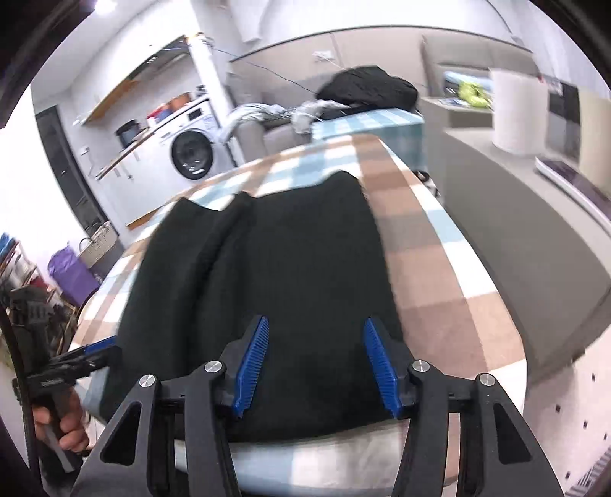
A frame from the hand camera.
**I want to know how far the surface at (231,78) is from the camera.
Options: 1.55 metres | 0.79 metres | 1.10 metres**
1.55 metres

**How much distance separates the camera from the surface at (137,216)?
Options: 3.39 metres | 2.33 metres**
2.33 metres

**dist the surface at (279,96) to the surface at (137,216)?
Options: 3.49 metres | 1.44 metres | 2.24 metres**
2.24 metres

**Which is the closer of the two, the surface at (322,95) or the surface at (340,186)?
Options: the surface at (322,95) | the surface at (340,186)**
the surface at (340,186)

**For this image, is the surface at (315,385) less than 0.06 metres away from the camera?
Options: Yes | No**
No

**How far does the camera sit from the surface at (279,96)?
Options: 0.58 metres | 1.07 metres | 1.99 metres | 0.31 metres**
1.99 metres

